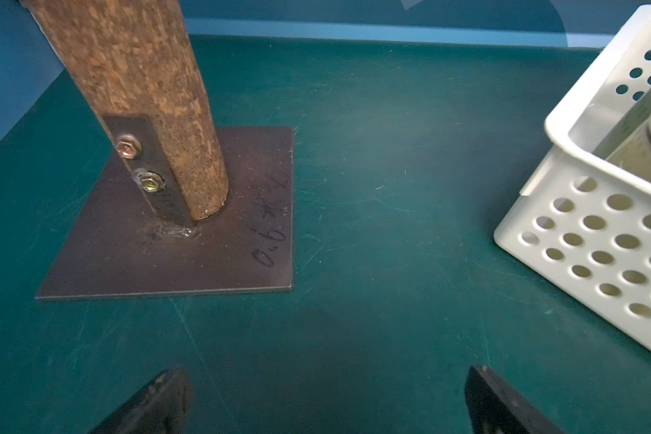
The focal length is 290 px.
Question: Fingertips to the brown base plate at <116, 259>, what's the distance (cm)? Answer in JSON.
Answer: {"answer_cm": 14.7}

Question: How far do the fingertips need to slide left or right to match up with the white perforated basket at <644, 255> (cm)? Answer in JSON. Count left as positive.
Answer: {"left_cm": -14.5}

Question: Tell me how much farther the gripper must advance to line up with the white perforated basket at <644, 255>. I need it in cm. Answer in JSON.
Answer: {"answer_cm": 4.7}

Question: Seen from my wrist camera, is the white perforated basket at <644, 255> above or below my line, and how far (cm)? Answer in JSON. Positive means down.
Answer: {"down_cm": -1.1}

